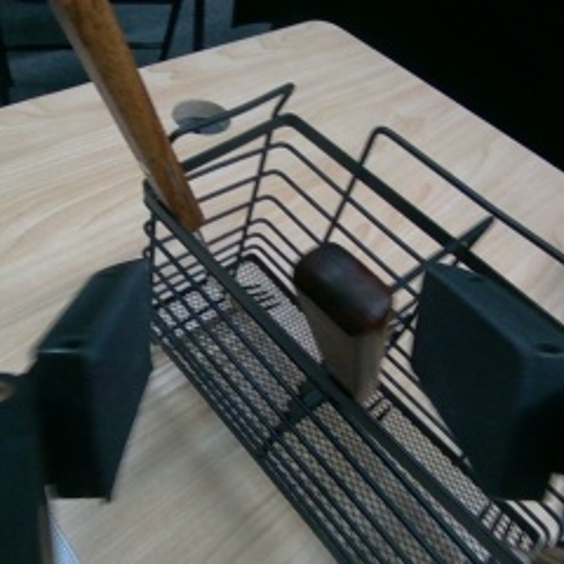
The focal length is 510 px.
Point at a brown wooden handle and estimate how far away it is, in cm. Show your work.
Pixel: (139, 121)
Endpoints: (116, 119), (152, 101)
Size in pixels = √((152 - 116)² + (119 - 101)²) = 40 px
Physical size ≈ 1.1 cm
Depth = focal length × physical size / size in pixels = 510 × 1.1 / 40 = 14.0 cm
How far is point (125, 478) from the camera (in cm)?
24.4
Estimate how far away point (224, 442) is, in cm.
26.2
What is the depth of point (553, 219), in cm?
42.9
